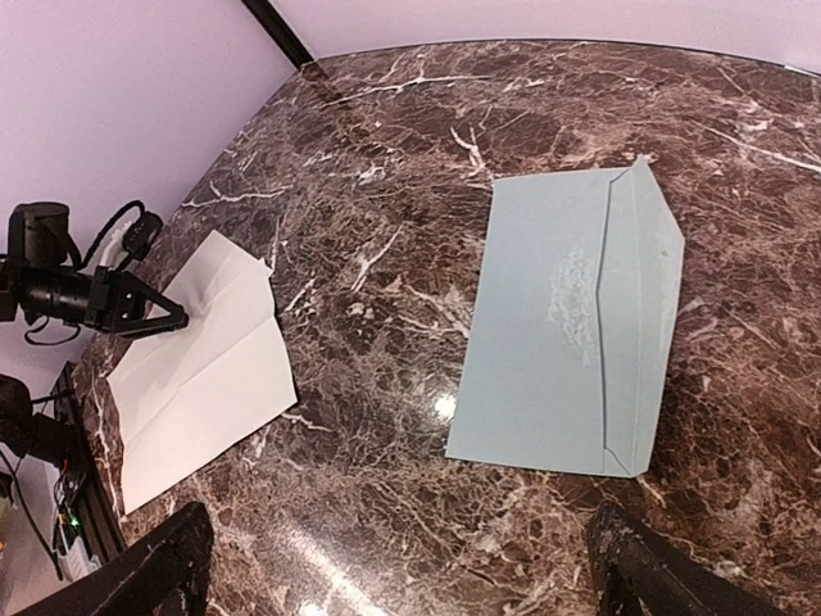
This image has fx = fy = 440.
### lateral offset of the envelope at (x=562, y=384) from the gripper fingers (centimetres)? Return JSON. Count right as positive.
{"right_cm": 9.3}

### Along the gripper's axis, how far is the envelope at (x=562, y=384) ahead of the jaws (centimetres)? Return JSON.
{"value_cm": 13.5}

